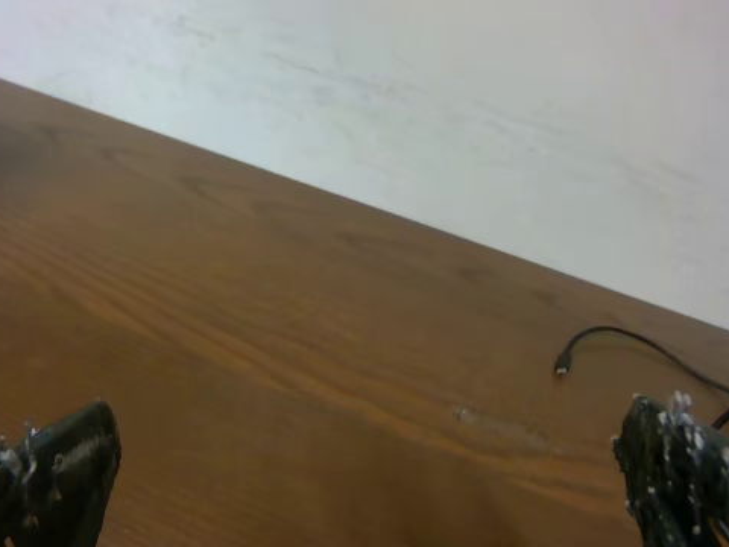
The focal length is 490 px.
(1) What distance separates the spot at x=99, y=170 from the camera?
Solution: 54.2 cm
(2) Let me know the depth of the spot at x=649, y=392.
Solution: 43.6 cm
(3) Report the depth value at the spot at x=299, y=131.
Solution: 62.0 cm
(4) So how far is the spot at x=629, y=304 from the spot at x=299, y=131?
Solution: 44.9 cm
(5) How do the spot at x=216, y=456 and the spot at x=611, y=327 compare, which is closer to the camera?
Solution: the spot at x=216, y=456
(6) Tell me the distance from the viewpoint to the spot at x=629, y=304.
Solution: 57.5 cm
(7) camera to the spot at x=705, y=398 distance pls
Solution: 44.9 cm
